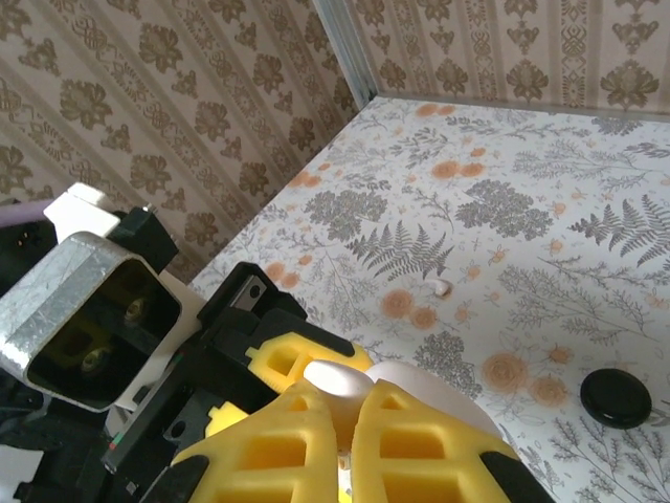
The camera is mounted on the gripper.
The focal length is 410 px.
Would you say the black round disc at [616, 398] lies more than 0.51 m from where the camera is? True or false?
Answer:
false
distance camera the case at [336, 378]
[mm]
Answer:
around 88 mm
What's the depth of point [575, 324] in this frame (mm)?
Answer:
around 400 mm
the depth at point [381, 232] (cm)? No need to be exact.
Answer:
around 59 cm
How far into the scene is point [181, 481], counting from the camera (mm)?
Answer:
around 57 mm
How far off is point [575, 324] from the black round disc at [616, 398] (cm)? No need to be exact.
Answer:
around 8 cm
